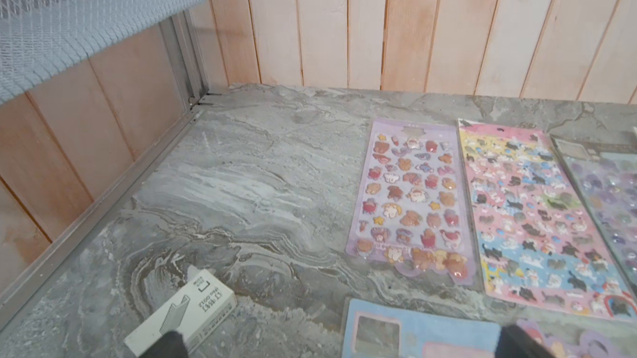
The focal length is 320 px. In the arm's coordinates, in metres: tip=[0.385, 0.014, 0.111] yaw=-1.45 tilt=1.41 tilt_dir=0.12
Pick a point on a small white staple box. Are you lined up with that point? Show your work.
Small white staple box: at (200, 305)
Spot straight below the gripper: below the image
Error right in the image ≈ -0.089 m
Error up in the image ≈ 0.062 m
Image right, in the arm's axes = (cos(yaw), sin(yaw)) = (cos(-1.45), sin(-1.45)) = (0.121, -0.993)
Image up, in the arm's axes = (-sin(yaw), cos(yaw)) = (0.993, 0.121)
Move = error right × image right + error up × image up = -0.089 × (0.121, -0.993) + 0.062 × (0.993, 0.121) = (0.051, 0.096) m
Target = tip + move = (0.385, 0.014) + (0.051, 0.096) = (0.436, 0.110) m
Length of the move = √(0.051² + 0.096²) = 0.109 m
Lined up (within 0.02 m)? 0.109 ≥ 0.02, so no
